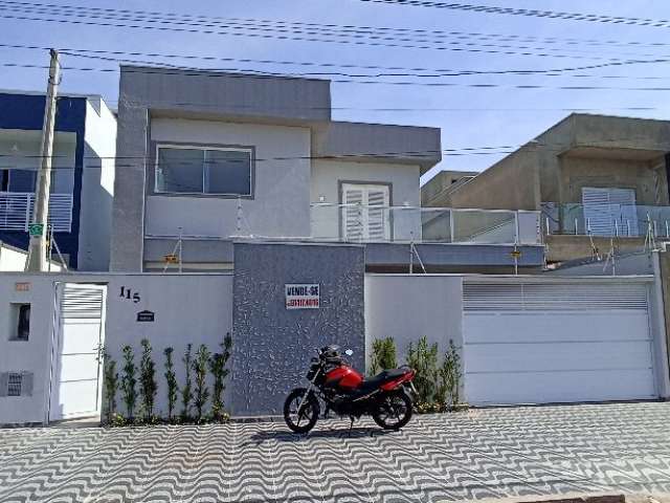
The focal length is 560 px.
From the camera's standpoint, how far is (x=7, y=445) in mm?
7113

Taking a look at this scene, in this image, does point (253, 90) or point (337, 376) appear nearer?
point (337, 376)

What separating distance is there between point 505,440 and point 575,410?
284 centimetres

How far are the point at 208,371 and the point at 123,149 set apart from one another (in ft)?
19.7

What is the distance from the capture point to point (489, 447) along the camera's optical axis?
22.5 ft

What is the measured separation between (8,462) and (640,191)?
1895 cm

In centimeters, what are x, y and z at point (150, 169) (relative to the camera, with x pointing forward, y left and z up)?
(1248, 413, 184)

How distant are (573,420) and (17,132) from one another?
1430 cm

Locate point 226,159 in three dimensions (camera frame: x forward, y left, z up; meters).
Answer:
(13.03, 2.53, 2.14)

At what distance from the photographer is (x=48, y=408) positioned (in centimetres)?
830

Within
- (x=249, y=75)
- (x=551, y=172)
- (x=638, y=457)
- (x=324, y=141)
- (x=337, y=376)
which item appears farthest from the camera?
(x=551, y=172)

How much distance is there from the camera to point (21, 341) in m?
8.34

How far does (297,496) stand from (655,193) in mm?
17805

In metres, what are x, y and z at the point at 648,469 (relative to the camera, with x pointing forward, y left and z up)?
(5.96, -3.35, -2.33)

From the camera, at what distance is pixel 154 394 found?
27.8 feet

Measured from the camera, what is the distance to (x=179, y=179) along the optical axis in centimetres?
1278

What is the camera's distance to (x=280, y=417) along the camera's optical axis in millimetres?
8609

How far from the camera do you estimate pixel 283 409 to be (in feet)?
28.0

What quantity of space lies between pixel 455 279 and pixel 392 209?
415 cm

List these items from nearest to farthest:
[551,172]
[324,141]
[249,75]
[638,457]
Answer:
[638,457] < [249,75] < [324,141] < [551,172]

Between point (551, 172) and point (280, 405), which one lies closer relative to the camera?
point (280, 405)

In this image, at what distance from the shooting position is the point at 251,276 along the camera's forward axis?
881cm

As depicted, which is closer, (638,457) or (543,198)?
(638,457)
